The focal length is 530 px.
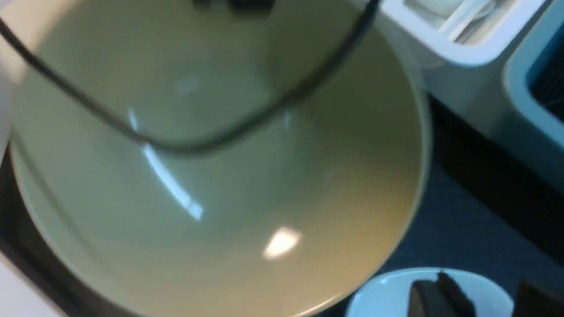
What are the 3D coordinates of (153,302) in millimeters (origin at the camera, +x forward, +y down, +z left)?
(317, 87, 77)

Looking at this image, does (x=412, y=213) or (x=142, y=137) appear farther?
(x=142, y=137)

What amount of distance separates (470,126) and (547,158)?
6.9cm

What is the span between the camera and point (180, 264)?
1.157 feet

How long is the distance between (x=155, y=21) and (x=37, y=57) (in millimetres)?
73

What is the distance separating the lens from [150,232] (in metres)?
0.362

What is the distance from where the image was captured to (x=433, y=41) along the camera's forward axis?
1.205 feet

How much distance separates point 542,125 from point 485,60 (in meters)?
0.058

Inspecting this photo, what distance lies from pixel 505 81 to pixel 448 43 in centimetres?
4.6

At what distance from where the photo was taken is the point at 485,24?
16.59 inches

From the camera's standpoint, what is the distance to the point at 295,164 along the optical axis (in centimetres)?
38.7

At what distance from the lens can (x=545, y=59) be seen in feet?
1.516

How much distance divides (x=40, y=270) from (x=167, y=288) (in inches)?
3.82

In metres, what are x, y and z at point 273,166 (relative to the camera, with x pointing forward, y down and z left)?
(0.391, 0.006, 0.006)

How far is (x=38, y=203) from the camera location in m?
0.318

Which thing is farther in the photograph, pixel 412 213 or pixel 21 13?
pixel 21 13

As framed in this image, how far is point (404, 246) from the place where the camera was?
402 millimetres

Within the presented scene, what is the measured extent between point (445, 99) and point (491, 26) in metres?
0.071

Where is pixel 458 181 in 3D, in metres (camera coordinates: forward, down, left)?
(0.427, 0.019, -0.143)

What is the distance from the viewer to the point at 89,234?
13.17 inches
